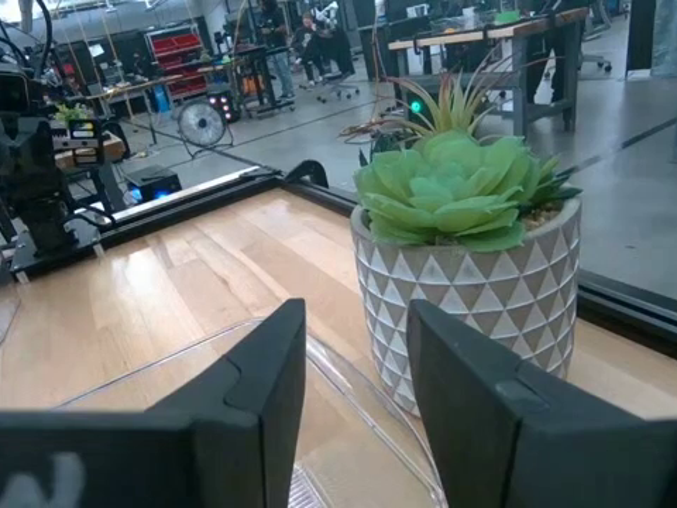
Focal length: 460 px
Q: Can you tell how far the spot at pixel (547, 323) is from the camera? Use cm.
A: Approx. 24.9 centimeters.
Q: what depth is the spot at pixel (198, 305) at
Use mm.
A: Approx. 480 millimeters.
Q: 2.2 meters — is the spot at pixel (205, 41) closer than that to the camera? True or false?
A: False.
